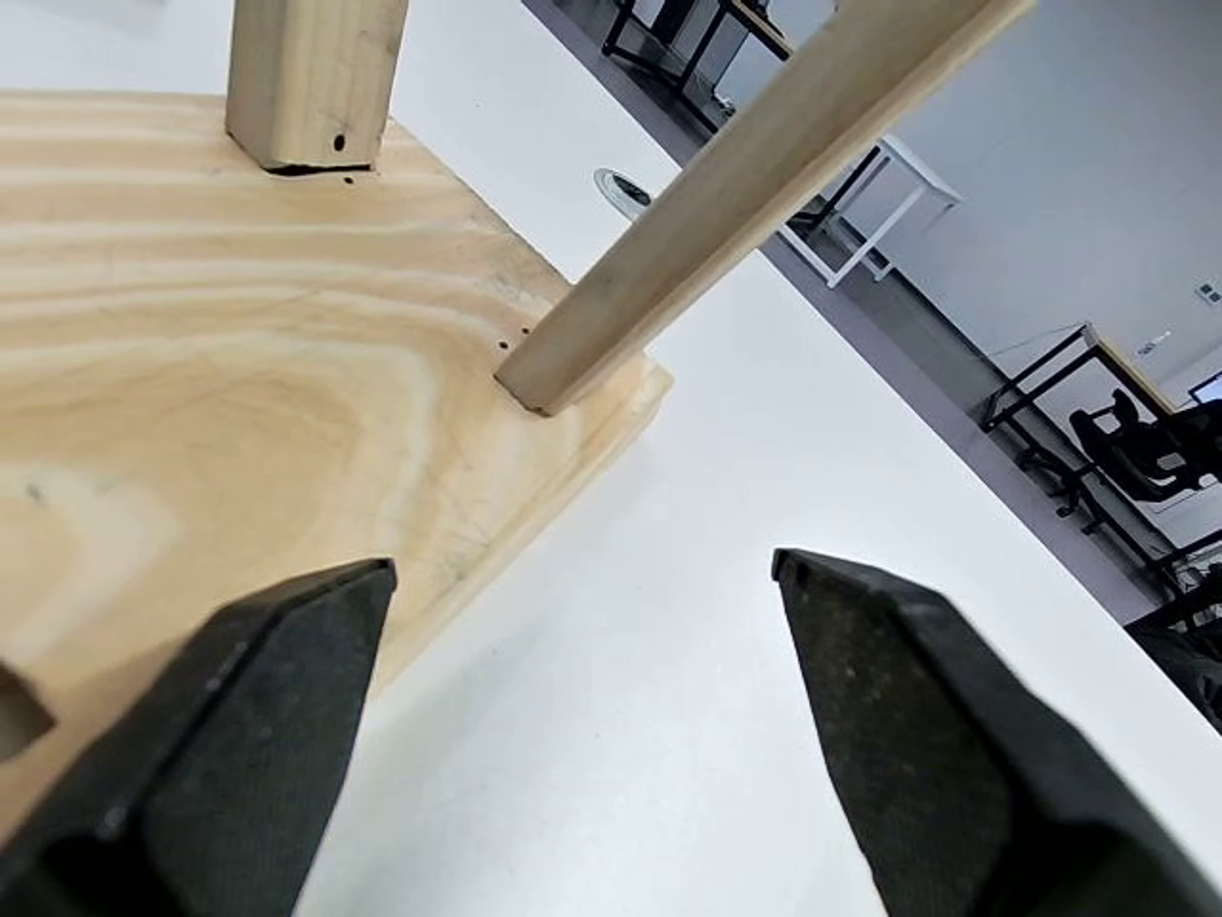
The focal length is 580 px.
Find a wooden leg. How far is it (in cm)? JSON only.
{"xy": [881, 56], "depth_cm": 9.0}
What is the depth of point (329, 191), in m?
0.152
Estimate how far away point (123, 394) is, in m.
0.095
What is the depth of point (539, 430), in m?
0.142
